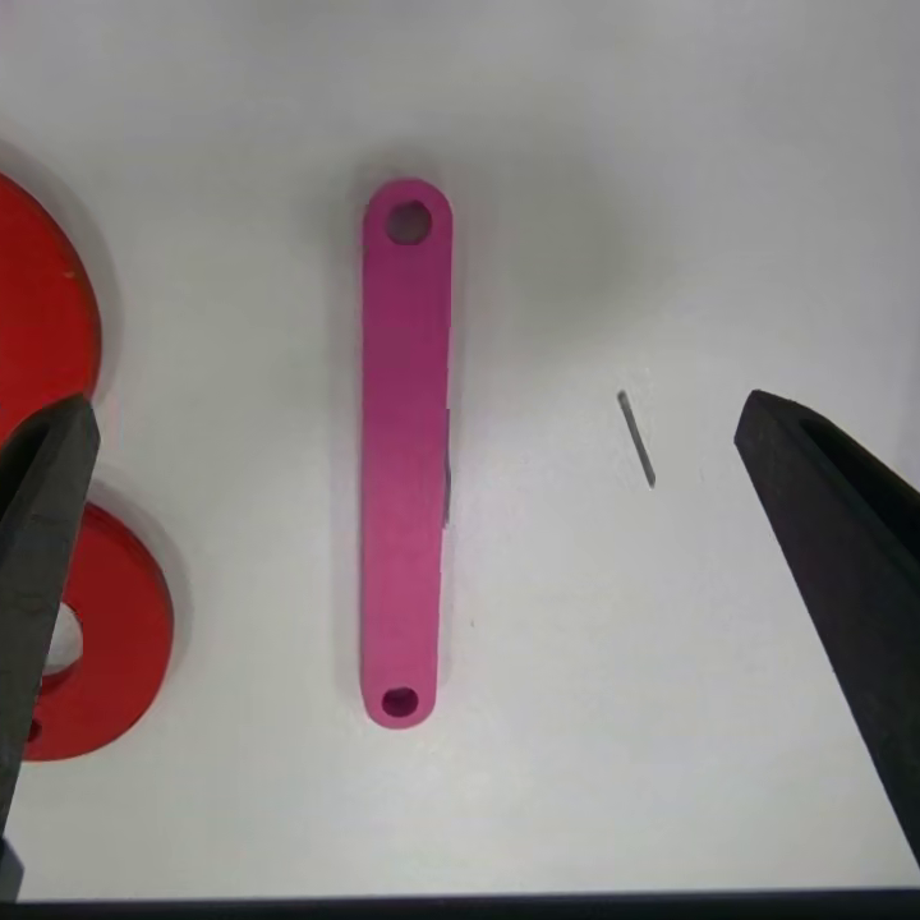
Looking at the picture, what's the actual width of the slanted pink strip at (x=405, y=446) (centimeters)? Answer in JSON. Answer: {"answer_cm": 1.9}
